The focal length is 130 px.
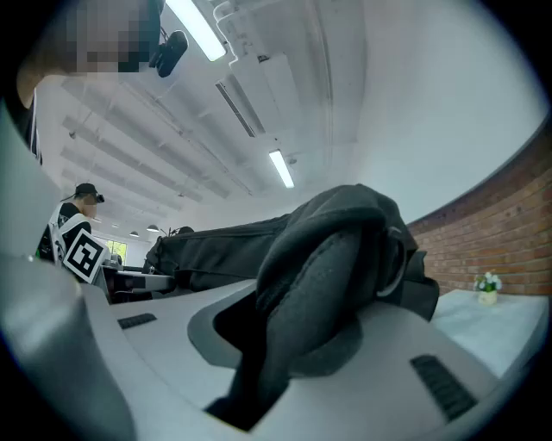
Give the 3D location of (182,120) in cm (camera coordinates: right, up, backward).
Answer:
(-165.9, 172.1, -163.8)

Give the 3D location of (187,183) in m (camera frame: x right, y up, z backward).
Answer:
(-2.783, 1.086, -3.489)

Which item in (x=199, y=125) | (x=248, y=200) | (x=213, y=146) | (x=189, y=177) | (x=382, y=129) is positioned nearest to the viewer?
(x=382, y=129)

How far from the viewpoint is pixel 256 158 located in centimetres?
278.1

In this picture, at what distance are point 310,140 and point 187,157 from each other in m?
2.823

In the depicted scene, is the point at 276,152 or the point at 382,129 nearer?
the point at 382,129

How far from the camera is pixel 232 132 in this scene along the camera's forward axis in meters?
2.086

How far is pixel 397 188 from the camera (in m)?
1.109

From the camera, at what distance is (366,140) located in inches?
59.20

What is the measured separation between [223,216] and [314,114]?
3.940 m

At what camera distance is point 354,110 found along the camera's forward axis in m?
1.361

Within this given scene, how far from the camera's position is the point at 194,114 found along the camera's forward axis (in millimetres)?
1630

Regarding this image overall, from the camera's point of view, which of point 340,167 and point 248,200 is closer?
point 340,167

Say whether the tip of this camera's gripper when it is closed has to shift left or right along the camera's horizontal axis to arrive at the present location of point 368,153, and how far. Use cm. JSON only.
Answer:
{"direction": "right", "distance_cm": 133.6}

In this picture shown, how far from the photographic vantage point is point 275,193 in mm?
3979

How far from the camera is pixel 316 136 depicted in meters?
2.093

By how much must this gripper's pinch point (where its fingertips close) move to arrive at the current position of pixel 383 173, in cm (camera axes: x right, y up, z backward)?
(132.8, 62.5, -122.4)

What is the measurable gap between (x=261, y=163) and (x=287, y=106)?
1833mm

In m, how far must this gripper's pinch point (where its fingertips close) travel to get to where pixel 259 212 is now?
3.914

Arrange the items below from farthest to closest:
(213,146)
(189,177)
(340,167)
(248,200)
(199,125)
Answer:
(248,200) → (189,177) → (340,167) → (213,146) → (199,125)

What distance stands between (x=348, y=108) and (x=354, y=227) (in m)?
2.216

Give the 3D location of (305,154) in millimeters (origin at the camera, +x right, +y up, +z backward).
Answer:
(545, 1270, -2388)

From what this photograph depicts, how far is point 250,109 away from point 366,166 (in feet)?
6.075

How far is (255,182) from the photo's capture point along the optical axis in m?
3.656

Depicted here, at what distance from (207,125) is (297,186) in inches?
100.65

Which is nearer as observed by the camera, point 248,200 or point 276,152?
point 276,152
